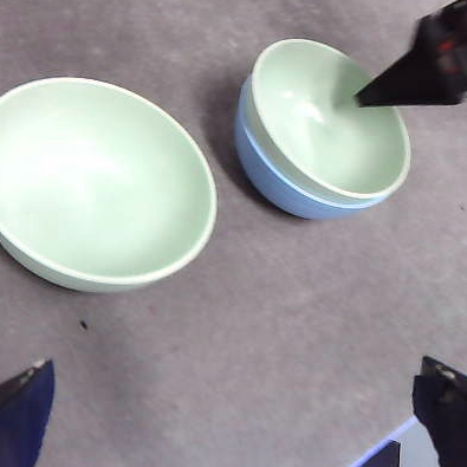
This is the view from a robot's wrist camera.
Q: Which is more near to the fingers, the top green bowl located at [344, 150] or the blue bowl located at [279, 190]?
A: the blue bowl
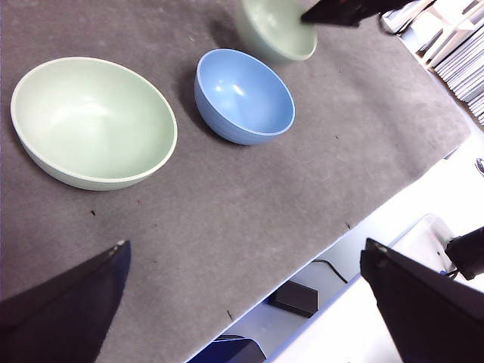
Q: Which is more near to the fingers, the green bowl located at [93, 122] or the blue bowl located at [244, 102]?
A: the green bowl
